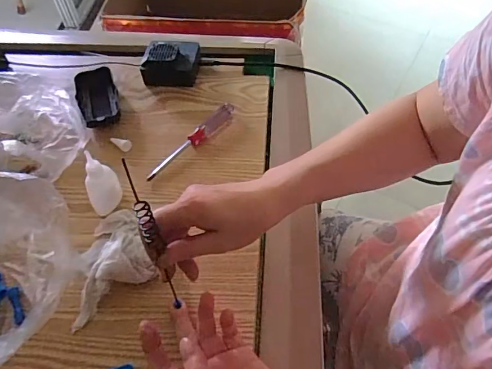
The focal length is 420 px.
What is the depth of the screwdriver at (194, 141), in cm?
54.3
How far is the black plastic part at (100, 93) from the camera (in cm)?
58.4
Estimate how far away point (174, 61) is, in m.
0.608
